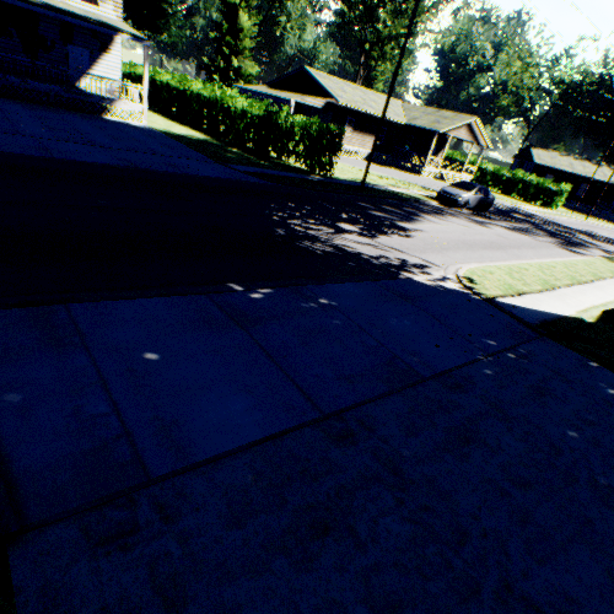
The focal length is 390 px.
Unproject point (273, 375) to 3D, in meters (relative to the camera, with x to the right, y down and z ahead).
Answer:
(-0.45, 0.92, 5.13)

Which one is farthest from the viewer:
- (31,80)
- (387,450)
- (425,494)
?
(31,80)

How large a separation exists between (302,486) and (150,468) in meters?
1.43

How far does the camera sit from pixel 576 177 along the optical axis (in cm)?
5773

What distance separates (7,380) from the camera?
3911 mm

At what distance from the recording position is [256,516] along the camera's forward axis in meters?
3.29

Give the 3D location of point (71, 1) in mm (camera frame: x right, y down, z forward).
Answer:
(-14194, -18264, 24839)

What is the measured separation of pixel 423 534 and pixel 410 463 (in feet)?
2.89

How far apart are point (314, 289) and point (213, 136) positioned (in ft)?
81.5

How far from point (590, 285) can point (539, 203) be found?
39608 millimetres

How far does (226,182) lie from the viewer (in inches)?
615

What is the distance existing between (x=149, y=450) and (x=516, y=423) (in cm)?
494

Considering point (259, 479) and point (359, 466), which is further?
point (359, 466)

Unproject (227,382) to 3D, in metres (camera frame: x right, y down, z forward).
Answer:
(-0.98, 0.94, 4.76)

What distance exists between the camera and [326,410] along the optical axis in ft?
15.7

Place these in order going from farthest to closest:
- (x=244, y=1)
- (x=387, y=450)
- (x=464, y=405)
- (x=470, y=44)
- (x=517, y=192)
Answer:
(x=470, y=44), (x=244, y=1), (x=517, y=192), (x=464, y=405), (x=387, y=450)

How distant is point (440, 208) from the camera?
2469cm

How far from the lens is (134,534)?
2903mm

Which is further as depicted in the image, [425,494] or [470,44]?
[470,44]

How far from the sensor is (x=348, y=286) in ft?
28.6

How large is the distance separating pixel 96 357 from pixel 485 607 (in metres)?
4.60

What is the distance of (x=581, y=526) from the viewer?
4.13 metres

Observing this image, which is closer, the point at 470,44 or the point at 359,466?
the point at 359,466
